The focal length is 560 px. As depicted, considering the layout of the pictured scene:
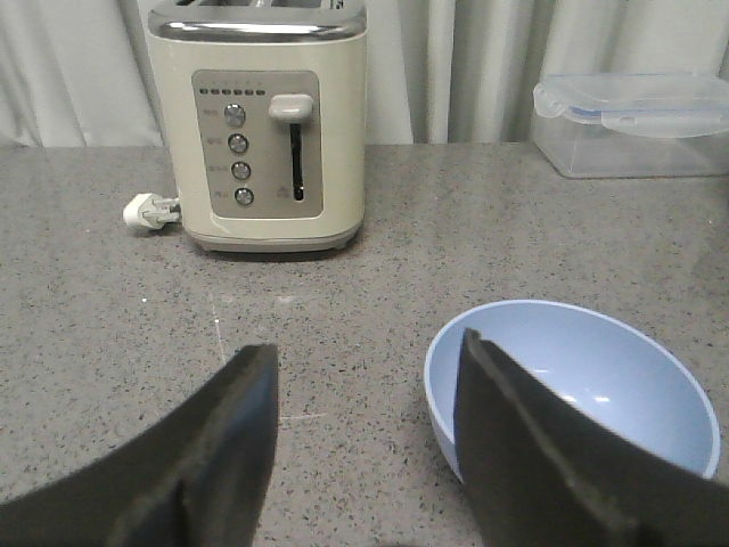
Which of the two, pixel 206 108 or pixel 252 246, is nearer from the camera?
pixel 206 108

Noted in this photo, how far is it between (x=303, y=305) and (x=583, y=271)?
0.224m

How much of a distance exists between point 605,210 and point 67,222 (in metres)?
0.497

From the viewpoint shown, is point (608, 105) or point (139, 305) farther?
point (608, 105)

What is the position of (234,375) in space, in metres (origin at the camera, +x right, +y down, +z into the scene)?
(-0.023, 0.022, 0.098)

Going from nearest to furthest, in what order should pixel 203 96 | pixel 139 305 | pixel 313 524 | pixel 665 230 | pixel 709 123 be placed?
pixel 313 524 < pixel 203 96 < pixel 139 305 < pixel 665 230 < pixel 709 123

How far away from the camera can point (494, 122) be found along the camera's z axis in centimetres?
68.1

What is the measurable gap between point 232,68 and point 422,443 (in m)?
0.259

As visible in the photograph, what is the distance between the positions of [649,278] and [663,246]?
0.188 feet

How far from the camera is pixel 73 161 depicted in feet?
2.021

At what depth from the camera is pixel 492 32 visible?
0.626m

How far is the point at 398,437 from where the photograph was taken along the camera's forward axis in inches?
12.27

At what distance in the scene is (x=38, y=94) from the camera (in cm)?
62.3

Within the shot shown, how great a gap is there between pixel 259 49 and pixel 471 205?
0.859 feet

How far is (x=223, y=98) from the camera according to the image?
0.375 metres

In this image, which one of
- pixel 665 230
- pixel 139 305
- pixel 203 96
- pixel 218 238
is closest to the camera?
pixel 203 96

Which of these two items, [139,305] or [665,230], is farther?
[665,230]

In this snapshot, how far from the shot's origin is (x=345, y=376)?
1.145 ft

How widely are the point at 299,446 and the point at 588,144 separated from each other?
16.69 inches

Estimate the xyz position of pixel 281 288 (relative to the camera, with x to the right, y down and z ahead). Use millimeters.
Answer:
(-64, 31, 425)

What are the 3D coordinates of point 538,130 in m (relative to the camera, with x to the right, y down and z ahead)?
(0.196, -0.133, 0.636)

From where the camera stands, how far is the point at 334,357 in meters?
0.363

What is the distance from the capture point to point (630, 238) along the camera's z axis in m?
0.492
